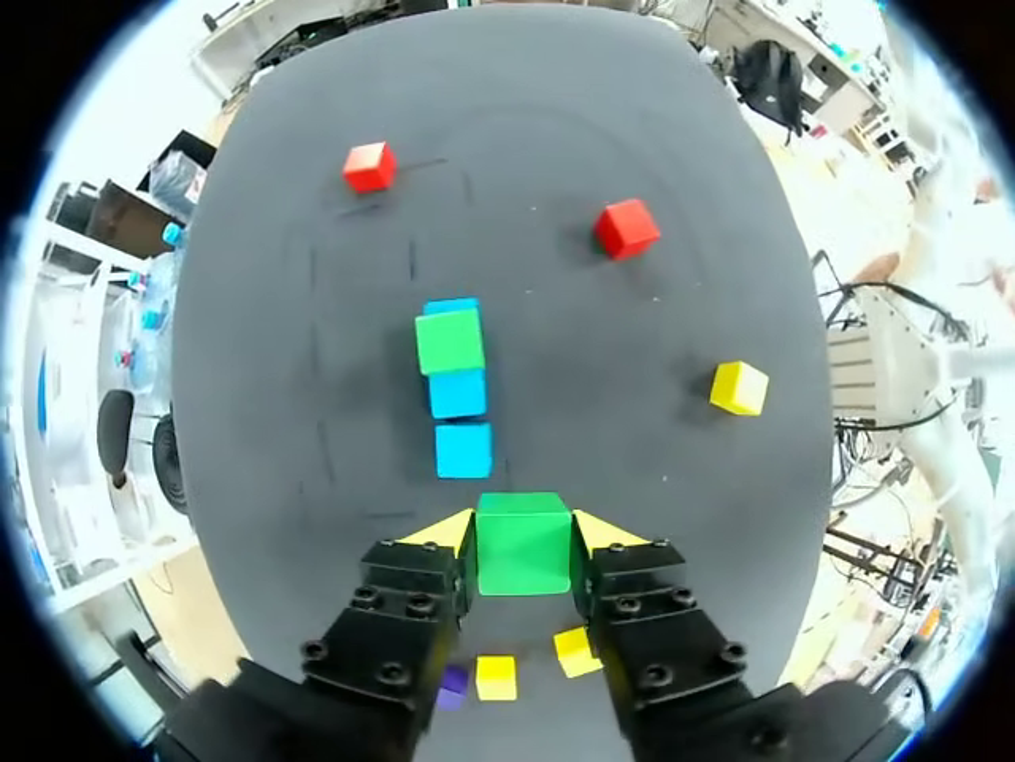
[request] Give me the width of the blue cubes at 463,451, please.
[reply] about 1.3 inches
[request] When you look at this picture and think about how far things are from the camera, which would you say is nearer, the blue cubes at 463,451 or the green cube at 524,558?
[reply] the green cube
[request] What distance is there between the table at 300,334 and the blue cubes at 463,451?
[reply] about 6.2 inches
